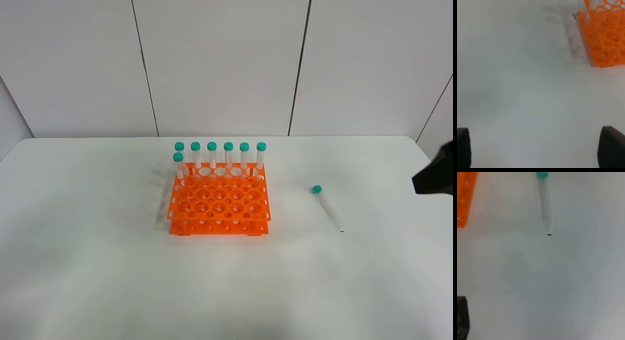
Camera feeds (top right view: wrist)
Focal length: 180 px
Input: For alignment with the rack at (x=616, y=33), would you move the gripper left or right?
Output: From what I can see, right.
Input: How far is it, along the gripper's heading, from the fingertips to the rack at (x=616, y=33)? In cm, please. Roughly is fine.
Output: 26 centimeters along the approach axis.
